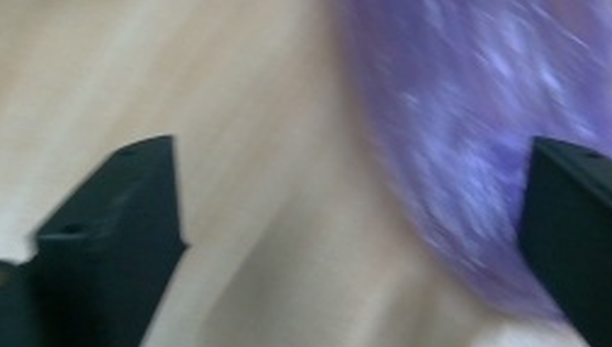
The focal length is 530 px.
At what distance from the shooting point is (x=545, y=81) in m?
0.107

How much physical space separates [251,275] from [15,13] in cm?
10.8

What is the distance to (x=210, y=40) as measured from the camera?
0.156 m

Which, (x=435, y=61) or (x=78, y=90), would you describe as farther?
(x=78, y=90)

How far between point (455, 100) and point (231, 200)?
0.059m

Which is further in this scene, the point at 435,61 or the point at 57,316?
the point at 435,61

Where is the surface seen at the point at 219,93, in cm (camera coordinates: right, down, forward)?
(-2.4, -2.2, 14.7)

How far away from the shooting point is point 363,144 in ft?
0.465

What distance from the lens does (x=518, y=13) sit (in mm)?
116

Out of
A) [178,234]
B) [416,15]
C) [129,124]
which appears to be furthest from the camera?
[129,124]

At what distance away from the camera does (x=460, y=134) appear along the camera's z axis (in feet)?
0.333

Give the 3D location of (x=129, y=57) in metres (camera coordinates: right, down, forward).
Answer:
(-0.051, -0.034, 0.151)

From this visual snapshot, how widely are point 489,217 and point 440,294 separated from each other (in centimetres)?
3.3

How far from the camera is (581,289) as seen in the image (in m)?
0.075

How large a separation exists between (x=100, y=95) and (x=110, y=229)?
0.086 m

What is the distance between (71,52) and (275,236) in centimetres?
8.2

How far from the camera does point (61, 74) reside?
0.484 ft

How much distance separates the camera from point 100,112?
14.2 cm

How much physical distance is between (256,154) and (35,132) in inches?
2.31

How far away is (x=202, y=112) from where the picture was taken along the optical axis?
0.144m

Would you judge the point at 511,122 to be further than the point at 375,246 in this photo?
No

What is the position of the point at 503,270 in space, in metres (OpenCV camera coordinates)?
(0.040, 0.020, 0.107)

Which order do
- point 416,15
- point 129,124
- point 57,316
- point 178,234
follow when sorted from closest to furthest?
point 57,316 → point 178,234 → point 416,15 → point 129,124
